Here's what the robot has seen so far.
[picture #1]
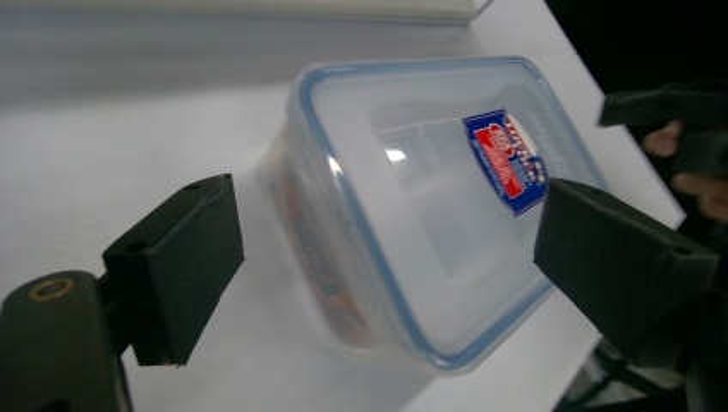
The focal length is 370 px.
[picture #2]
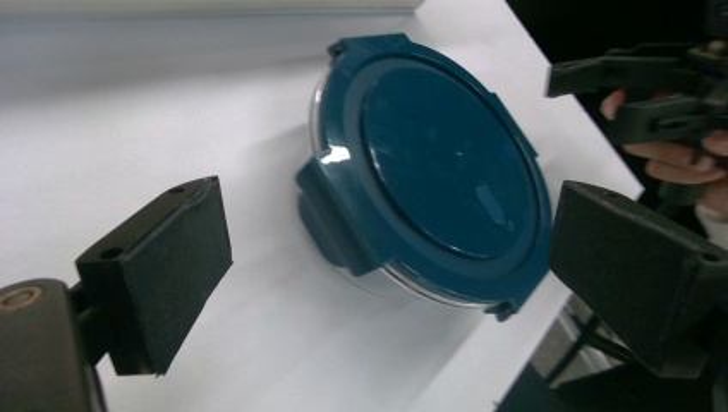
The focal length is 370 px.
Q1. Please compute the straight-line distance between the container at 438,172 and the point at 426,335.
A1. Going straight from the container at 438,172 to the point at 426,335 covers 103mm.

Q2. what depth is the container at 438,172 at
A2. The container at 438,172 is at a depth of 173mm.

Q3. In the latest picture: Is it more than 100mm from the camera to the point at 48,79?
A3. yes

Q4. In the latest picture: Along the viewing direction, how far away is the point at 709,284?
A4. The distance between the camera and the point at 709,284 comes out to 64mm.

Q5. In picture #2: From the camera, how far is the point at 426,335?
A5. Looking through the camera, the point at 426,335 is about 220mm away.

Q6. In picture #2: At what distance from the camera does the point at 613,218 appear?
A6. Seen from the camera, the point at 613,218 lies at a depth of 80mm.

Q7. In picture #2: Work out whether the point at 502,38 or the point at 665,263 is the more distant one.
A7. Comparing how far the point at 502,38 and the point at 665,263 are from the camera, the farther is the point at 502,38.

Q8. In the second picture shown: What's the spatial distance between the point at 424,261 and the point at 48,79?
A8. The actual distance between the point at 424,261 and the point at 48,79 is close to 188mm.

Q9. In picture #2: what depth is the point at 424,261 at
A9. The camera sees the point at 424,261 at a depth of 151mm.

